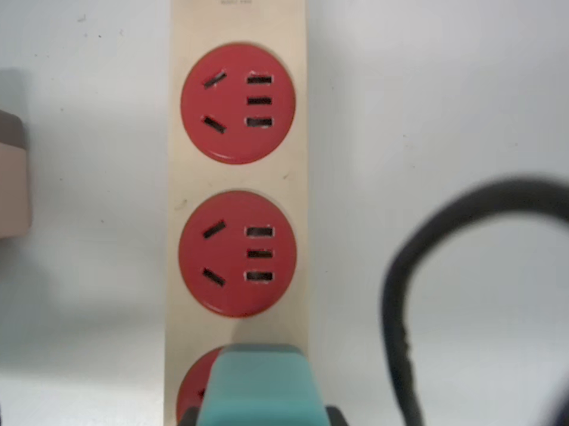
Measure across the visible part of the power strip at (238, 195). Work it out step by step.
Real span ≈ 4.5 cm
Edges: (168, 194), (307, 196)
Apparent span = sqrt((307 - 168)^2 + (196 - 194)^2) = 139 px
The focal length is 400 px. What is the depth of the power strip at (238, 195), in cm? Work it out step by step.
Depth = focal length * real span / apparent span = 400 * 4.5 / 139 = 12.9 cm
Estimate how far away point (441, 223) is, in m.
0.151
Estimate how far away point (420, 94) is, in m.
0.155
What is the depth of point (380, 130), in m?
0.155
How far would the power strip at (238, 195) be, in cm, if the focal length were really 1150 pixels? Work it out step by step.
Depth = focal length * real span / apparent span = 1150 * 4.5 / 139 = 37.2 cm
